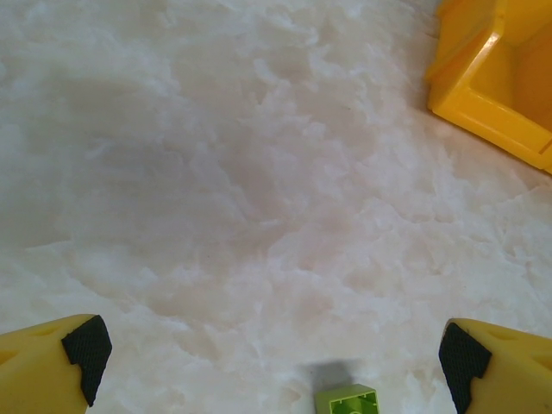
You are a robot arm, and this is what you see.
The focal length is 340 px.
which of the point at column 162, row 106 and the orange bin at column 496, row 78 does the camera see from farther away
The orange bin at column 496, row 78 is more distant.
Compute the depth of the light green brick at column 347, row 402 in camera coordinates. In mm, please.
About 207 mm from the camera.
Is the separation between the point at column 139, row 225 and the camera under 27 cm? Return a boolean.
true
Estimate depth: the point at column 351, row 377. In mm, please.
Maybe 220 mm.
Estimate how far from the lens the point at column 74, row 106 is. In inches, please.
Looks like 8.4 in.
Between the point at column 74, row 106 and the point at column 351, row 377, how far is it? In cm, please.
~24.9 cm
